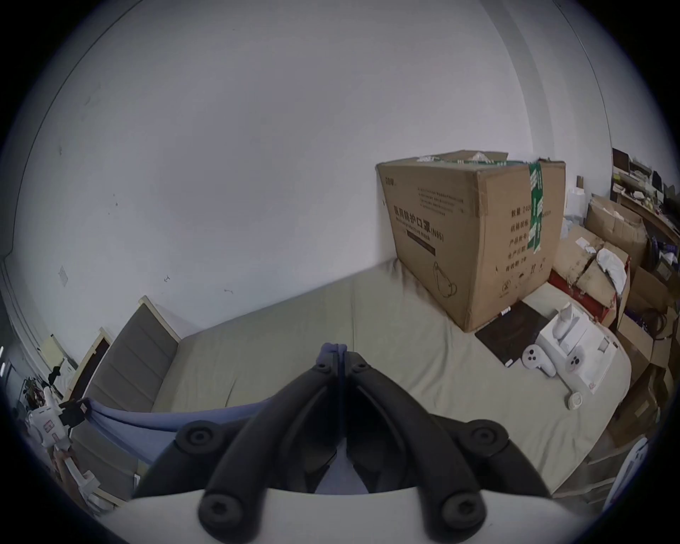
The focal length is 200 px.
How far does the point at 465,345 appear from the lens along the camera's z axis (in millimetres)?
528

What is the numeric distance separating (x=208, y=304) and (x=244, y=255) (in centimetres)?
41.0

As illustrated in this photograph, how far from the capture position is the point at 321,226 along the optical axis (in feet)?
3.07

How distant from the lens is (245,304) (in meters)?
1.05

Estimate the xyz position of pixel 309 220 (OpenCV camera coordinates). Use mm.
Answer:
(-140, -242, 909)

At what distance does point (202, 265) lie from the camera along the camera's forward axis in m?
0.89

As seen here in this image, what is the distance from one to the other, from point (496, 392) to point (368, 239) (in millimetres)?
856

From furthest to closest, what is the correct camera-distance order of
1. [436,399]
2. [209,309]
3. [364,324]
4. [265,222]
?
1. [209,309]
2. [265,222]
3. [364,324]
4. [436,399]

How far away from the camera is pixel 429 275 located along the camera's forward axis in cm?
73.4

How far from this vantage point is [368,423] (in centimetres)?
6.8

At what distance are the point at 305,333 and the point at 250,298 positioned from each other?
440mm

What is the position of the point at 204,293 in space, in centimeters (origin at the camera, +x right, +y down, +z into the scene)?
(-76.0, 11.6, 96.4)

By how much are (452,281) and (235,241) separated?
3.049 ft

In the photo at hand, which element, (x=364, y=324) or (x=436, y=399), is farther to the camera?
(x=364, y=324)

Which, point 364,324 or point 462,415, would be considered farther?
point 364,324

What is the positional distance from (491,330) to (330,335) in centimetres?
58.7

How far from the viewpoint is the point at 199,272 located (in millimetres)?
906

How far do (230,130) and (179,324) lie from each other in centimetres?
118.4

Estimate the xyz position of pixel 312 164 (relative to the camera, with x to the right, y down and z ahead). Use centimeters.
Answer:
(-11.7, -47.0, 79.2)

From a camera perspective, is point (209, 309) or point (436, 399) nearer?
point (436, 399)

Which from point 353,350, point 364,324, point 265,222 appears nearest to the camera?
point 353,350

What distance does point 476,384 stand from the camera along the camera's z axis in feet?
1.35

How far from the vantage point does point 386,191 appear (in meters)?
0.87
